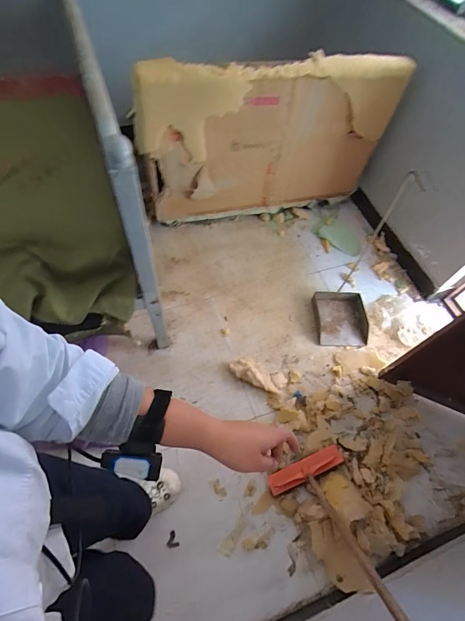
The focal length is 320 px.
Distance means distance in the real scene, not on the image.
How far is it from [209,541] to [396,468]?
0.70 meters

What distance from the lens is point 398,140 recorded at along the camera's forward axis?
1534 millimetres

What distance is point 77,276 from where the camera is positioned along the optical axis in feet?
3.29

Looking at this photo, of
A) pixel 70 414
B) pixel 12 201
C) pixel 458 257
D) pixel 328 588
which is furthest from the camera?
pixel 458 257

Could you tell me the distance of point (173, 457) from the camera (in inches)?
45.16

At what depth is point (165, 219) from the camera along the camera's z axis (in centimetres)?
157.5

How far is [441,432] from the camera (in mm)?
1268

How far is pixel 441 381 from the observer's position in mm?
1229

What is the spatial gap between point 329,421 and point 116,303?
2.878 feet

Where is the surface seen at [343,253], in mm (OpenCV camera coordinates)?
(569, -294, 1670)

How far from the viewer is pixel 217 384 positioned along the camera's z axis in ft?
4.29

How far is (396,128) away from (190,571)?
1.94 m

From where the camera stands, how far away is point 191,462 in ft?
3.76

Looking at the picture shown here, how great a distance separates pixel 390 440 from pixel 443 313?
2.421 ft

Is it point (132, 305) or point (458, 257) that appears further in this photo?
point (458, 257)

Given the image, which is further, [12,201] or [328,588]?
[12,201]

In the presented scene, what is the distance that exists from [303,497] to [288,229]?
1.24 meters

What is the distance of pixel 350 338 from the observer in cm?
145.2

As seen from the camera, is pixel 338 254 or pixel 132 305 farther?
pixel 338 254

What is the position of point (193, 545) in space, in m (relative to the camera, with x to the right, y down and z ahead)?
(-0.126, 0.756, 1.047)

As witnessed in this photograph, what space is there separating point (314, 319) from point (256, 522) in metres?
0.82

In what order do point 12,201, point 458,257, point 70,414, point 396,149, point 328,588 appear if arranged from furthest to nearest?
1. point 396,149
2. point 458,257
3. point 12,201
4. point 328,588
5. point 70,414

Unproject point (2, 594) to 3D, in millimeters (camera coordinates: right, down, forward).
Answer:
(-136, 167, 192)
